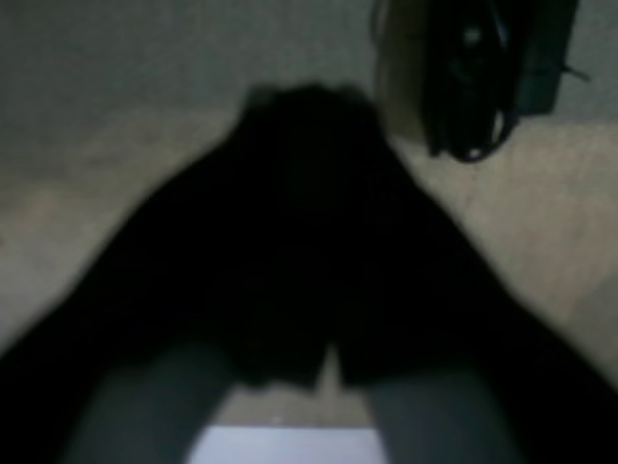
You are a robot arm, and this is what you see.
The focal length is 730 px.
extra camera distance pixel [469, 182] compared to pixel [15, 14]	15.4cm
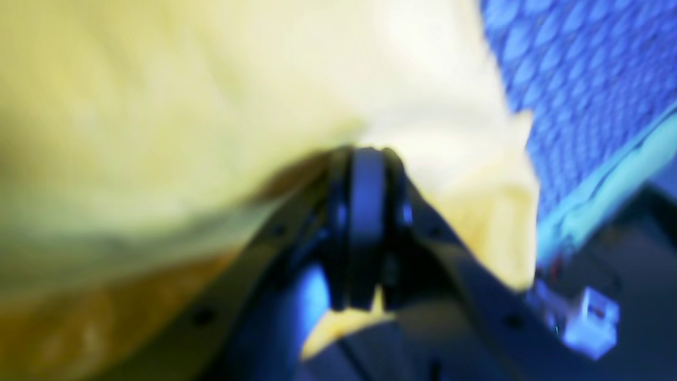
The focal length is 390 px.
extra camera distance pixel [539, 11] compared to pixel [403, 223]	10.9cm
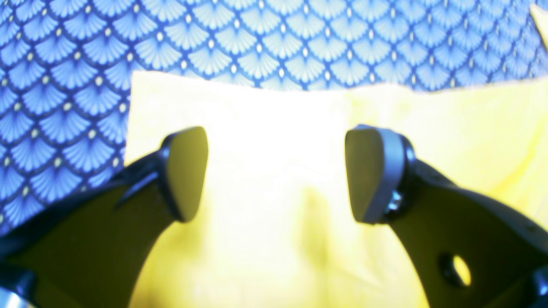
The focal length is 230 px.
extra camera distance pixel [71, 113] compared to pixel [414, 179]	9.3cm
